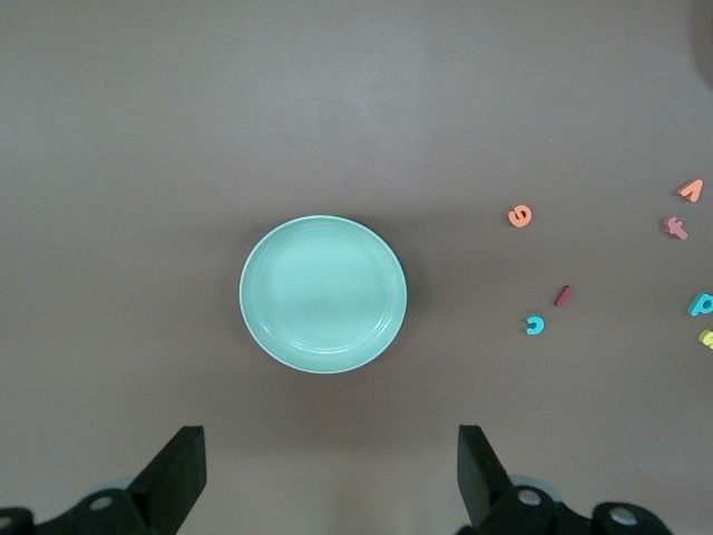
The lateral correction needed for the green plate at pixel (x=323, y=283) is to the left.
In the tool frame, the up-or-down offset from the tool line to the green plate is 16 mm up.
The forward offset of the green plate from the gripper's fingertips along the approach axis is 367 mm.
